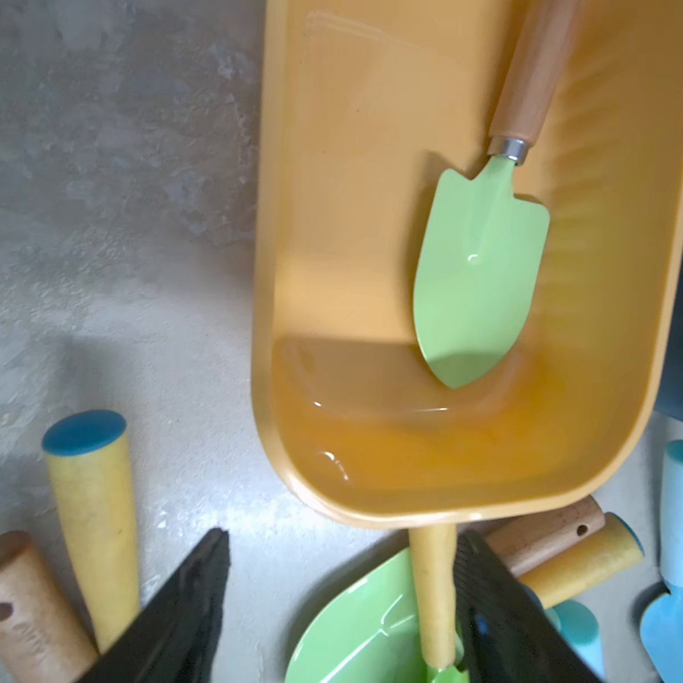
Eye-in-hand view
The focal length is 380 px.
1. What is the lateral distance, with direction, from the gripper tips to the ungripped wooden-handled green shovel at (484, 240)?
right by 63 mm
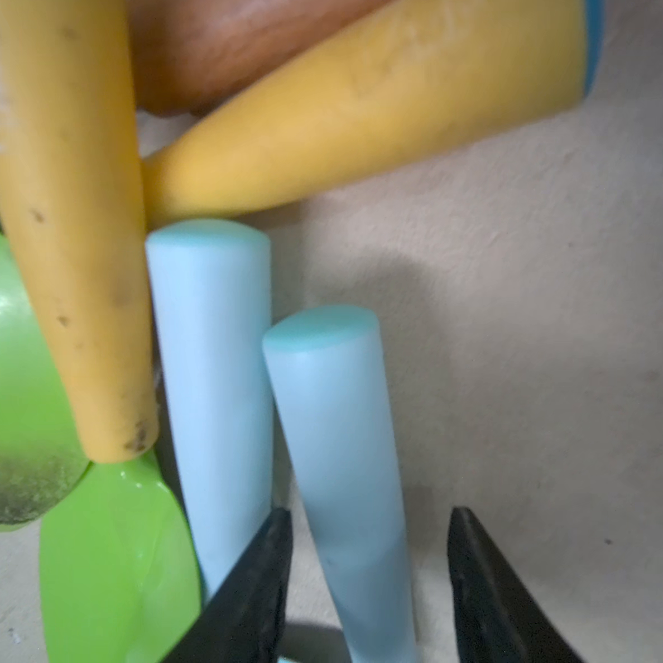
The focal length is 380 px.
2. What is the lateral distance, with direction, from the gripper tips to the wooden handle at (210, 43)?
left by 33 mm
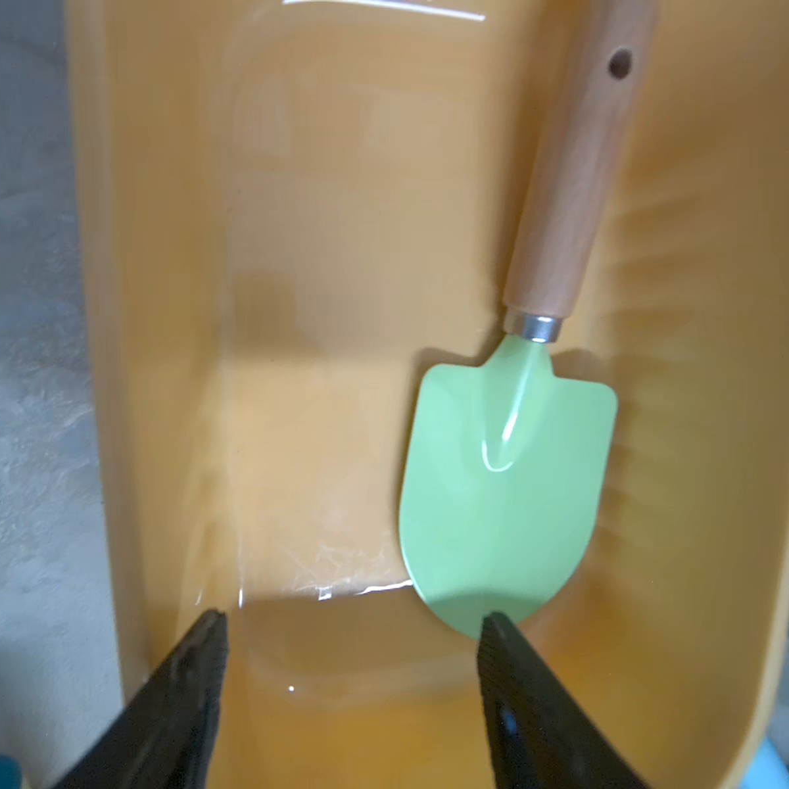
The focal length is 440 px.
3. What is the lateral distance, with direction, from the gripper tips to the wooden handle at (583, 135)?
right by 61 mm
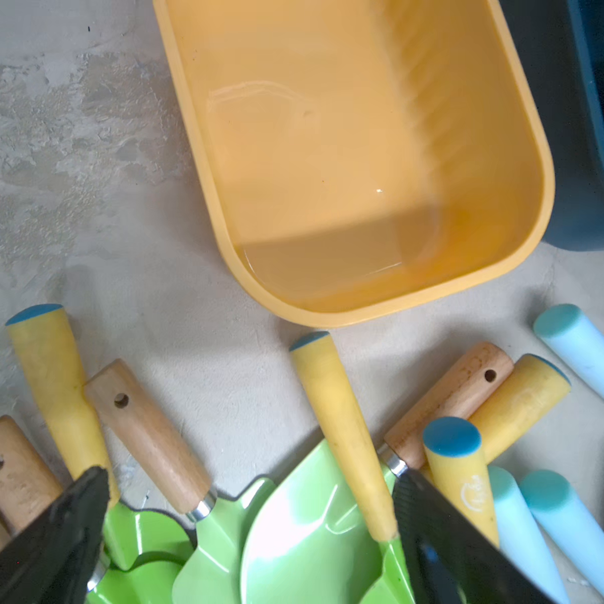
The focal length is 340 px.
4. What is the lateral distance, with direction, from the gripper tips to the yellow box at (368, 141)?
right by 67 mm
